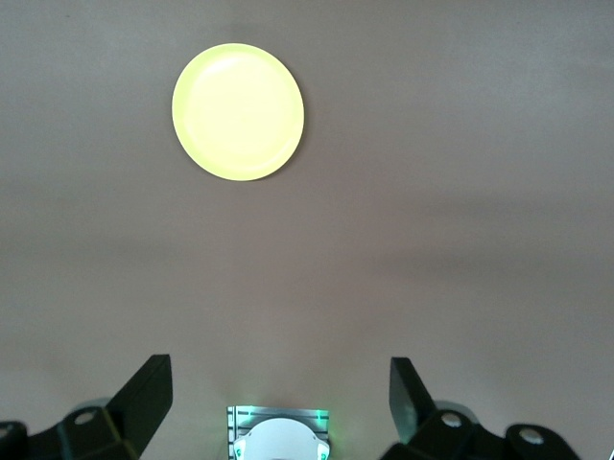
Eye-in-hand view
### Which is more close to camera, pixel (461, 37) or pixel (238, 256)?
Pixel (461, 37).

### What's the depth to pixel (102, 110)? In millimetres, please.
Approx. 537 mm.

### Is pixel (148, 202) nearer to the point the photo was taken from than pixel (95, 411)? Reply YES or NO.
NO.

